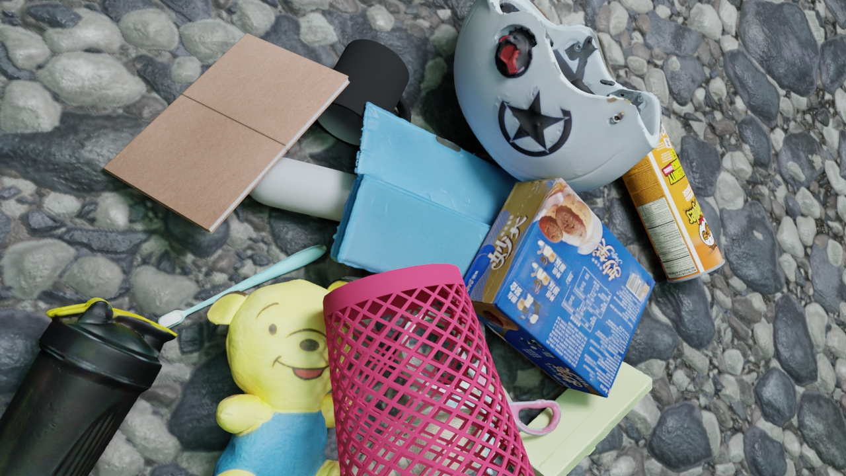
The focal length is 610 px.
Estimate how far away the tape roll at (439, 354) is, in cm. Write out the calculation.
Edges: (400, 342), (475, 372)
Real size across the line of sight ≈ 8.7 cm
Size in the image = sqrt((475 - 400)^2 + (372 - 342)^2) = 81 px
Depth = focal length * real size / size in the image = 610 * 8.7 / 81 = 65.5 cm
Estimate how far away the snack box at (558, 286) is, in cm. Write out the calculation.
Edges: (489, 230), (630, 342)
Real size across the line of sight ≈ 19.7 cm
Size in the image = sqrt((630 - 489)^2 + (342 - 230)^2) = 180 px
Depth = focal length * real size / size in the image = 610 * 19.7 / 180 = 66.8 cm
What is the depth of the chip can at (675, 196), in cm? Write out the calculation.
Edges: (661, 128), (722, 265)
Real size across the line of sight ≈ 19.9 cm
Size in the image = sqrt((722 - 661)^2 + (265 - 128)^2) = 150 px
Depth = focal length * real size / size in the image = 610 * 19.9 / 150 = 80.9 cm
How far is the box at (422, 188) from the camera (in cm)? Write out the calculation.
Edges: (365, 108), (515, 183)
Real size across the line of sight ≈ 17.8 cm
Size in the image = sqrt((515 - 365)^2 + (183 - 108)^2) = 168 px
Depth = focal length * real size / size in the image = 610 * 17.8 / 168 = 64.6 cm
